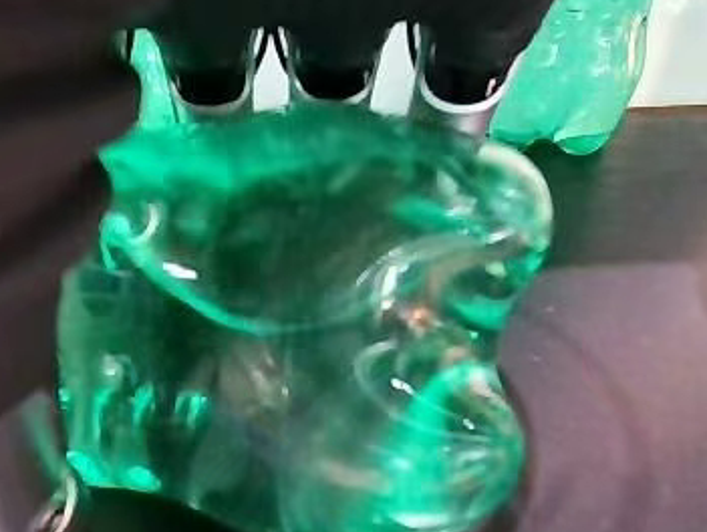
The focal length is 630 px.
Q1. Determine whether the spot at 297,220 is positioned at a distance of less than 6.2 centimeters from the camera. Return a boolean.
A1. False

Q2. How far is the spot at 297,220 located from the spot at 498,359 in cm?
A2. ~9.7 centimeters.

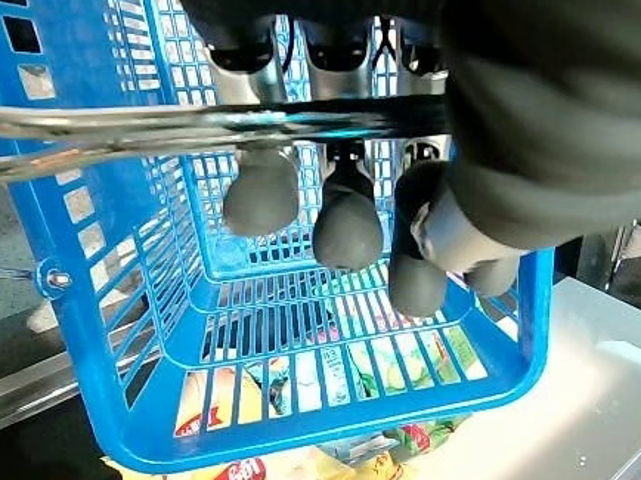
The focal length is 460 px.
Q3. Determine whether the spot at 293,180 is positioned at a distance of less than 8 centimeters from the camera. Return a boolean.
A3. False

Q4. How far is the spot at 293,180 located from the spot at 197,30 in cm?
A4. ~3.9 centimeters.

